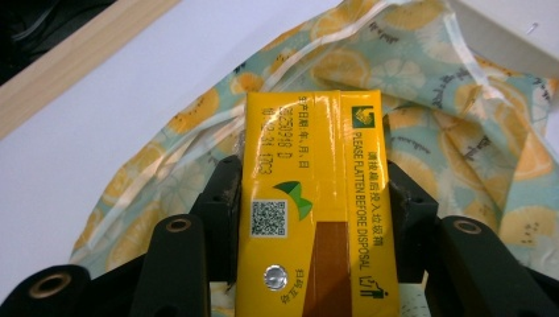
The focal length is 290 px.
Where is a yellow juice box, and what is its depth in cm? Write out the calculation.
Location: (317, 262)
Edges: (241, 204), (388, 204)
Apparent size = 388 - 241 = 147 px
Real size ~ 4.2 cm
Depth = focal length * real size / apparent size = 290 * 4.2 / 147 = 8.3 cm
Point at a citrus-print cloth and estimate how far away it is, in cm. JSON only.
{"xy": [467, 108], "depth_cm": 16.4}
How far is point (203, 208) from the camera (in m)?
0.072
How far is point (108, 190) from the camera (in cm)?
18.5
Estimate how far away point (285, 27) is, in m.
0.271
